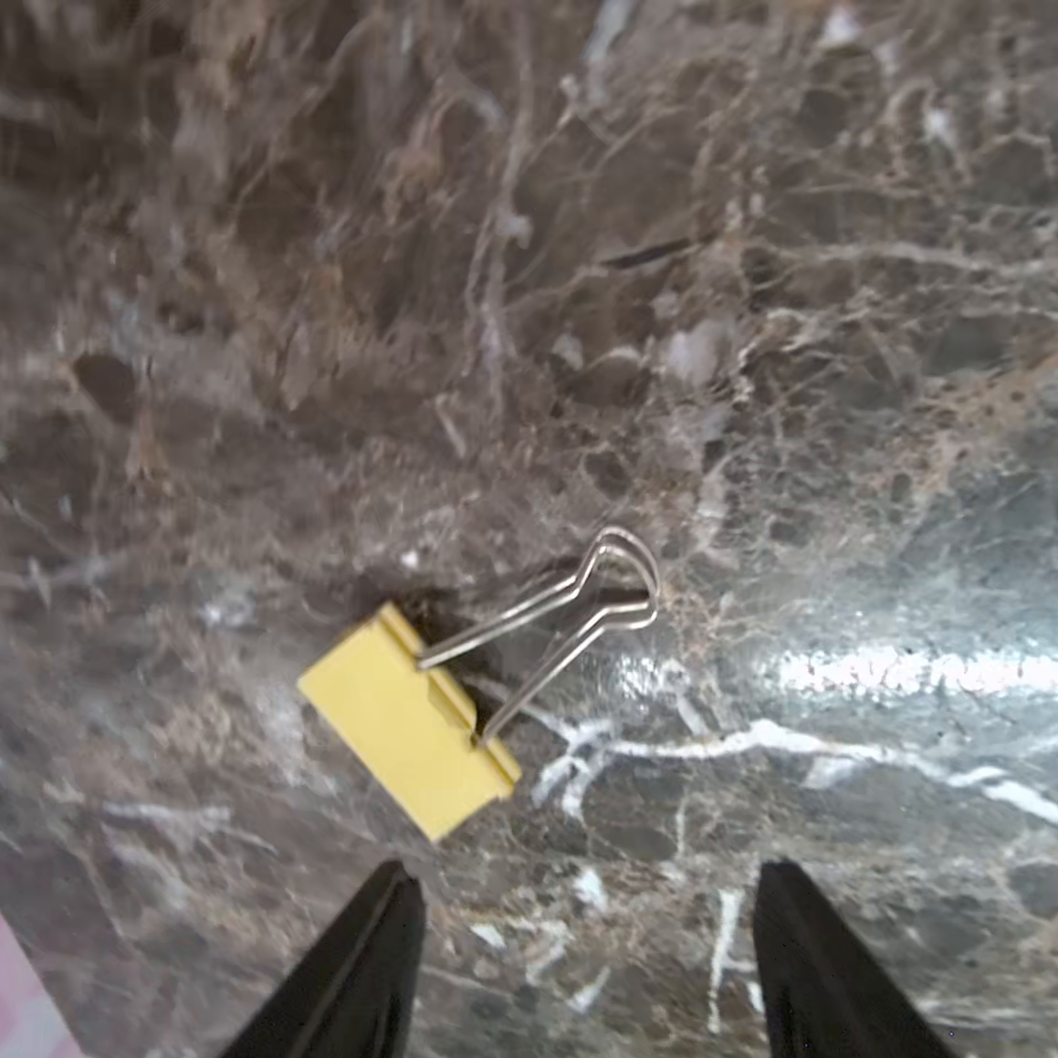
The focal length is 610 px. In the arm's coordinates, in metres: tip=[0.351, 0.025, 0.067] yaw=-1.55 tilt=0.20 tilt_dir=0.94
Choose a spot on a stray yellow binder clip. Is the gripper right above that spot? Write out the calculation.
Stray yellow binder clip: pixel (379, 686)
Going straight down, the gripper lands at: (624, 687)
Offset right in the image ≈ -0.057 m
Offset up in the image ≈ 0.002 m
Image right, in the arm's axes = (cos(yaw), sin(yaw)) = (cos(-1.55), sin(-1.55)) = (0.021, -1.000)
Image up, in the arm's axes = (-sin(yaw), cos(yaw)) = (1.000, 0.021)
Move = offset right * image right + offset up * image up = -0.057 * (0.021, -1.000) + 0.002 * (1.000, 0.021) = (0.001, 0.057) m
Target = tip + move = (0.351, 0.025) + (0.001, 0.057) = (0.352, 0.082) m
Distance to move = sqrt(0.001^2 + 0.057^2) = 0.057 m
Lined up (within 0.02 m)? 0.057 >= 0.02, so no
